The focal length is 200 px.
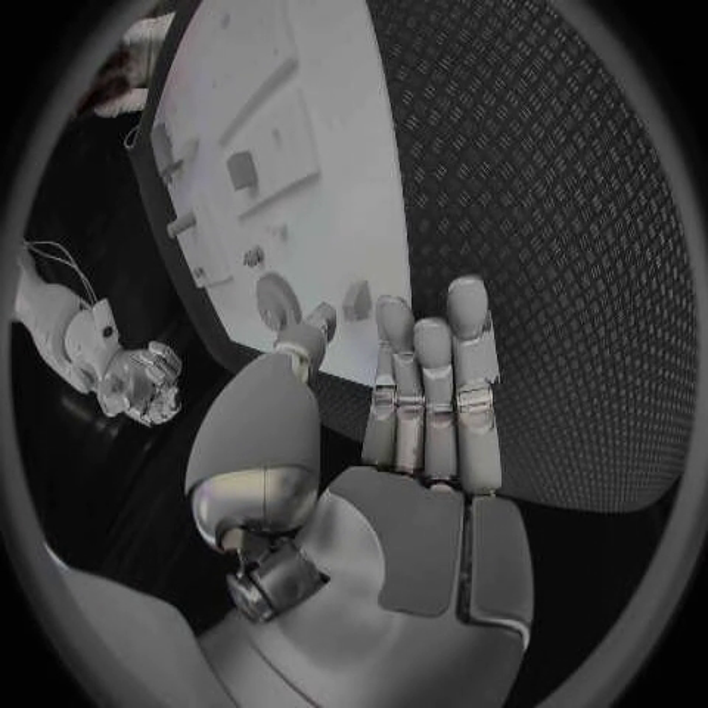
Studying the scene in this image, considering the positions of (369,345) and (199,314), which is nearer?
(369,345)

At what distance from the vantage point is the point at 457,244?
0.342ft

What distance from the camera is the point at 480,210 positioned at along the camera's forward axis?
8.7 cm

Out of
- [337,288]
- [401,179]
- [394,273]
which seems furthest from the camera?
[337,288]

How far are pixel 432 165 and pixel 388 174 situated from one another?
26mm

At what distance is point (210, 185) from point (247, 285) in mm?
112

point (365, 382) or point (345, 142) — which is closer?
point (345, 142)

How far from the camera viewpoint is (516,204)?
0.073 meters

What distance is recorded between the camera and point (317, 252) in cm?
15.2

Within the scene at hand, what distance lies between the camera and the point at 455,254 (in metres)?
0.108

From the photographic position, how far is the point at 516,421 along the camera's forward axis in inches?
5.56

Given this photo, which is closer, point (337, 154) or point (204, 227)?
point (337, 154)

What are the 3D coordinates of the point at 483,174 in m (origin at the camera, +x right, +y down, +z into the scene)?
(0.066, -0.075, 0.076)

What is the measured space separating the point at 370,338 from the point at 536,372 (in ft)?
0.451

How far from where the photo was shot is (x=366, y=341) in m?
0.180

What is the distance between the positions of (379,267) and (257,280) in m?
0.142

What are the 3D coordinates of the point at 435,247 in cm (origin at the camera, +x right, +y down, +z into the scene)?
(4.9, -5.3, 11.1)

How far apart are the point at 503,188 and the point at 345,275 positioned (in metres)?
0.118

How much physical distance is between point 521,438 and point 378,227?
19.7cm

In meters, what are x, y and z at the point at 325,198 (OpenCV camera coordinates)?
(-0.022, -0.087, 0.123)

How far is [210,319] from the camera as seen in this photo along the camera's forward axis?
0.385 meters

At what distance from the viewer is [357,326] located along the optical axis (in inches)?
6.91

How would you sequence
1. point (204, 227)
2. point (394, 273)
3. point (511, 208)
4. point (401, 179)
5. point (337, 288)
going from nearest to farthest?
point (511, 208), point (401, 179), point (394, 273), point (337, 288), point (204, 227)
